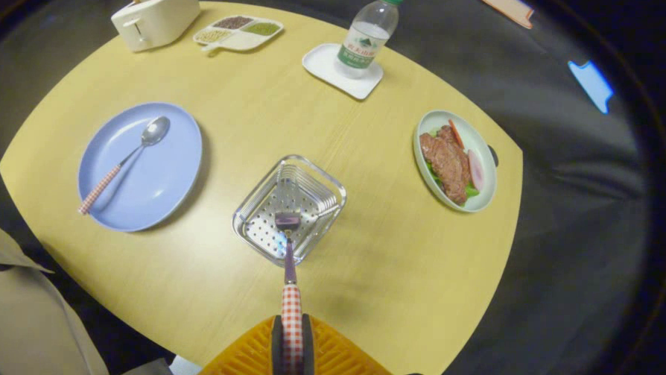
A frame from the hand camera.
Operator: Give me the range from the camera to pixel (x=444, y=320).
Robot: ~12.8 inches
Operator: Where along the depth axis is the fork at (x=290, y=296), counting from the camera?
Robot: ~5.3 inches
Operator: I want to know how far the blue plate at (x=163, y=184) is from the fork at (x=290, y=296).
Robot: ~10.2 inches
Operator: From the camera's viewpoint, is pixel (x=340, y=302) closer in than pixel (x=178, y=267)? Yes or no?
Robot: no
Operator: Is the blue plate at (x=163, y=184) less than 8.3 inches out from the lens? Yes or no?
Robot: no
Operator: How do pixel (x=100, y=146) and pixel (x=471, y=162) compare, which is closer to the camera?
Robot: pixel (x=100, y=146)
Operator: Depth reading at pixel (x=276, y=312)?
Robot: ~10.6 inches
